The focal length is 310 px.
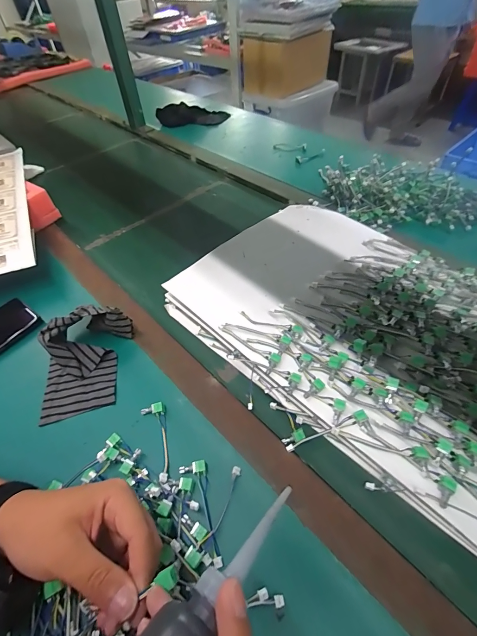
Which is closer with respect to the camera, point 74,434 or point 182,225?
point 74,434

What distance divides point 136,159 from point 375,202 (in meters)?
0.722

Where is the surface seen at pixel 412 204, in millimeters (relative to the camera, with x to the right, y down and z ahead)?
(365, -239, 658)

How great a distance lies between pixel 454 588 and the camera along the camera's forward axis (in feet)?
0.941

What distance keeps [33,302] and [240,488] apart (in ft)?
1.482

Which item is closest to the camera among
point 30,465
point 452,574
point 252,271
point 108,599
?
point 108,599

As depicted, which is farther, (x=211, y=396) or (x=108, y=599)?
(x=211, y=396)

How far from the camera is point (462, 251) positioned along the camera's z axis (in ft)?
2.045

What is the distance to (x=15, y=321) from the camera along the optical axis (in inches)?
20.18

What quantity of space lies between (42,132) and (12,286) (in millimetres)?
897

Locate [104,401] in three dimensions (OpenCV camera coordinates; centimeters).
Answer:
(-17.4, 10.8, 40.6)

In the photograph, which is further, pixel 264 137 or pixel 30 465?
pixel 264 137

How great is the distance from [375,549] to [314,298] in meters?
0.289

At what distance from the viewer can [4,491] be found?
0.872 feet

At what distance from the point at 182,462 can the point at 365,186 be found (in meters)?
0.625

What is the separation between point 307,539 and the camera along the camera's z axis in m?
0.300

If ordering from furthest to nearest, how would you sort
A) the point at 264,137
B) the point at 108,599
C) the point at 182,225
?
the point at 264,137 > the point at 182,225 > the point at 108,599

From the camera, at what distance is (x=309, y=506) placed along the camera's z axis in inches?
12.53

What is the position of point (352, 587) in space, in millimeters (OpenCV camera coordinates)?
(99, 236, 277)

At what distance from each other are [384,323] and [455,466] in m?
0.176

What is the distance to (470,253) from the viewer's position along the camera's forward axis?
2.035ft

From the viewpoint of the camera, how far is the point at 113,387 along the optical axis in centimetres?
41.7

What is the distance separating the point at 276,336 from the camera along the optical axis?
16.29 inches
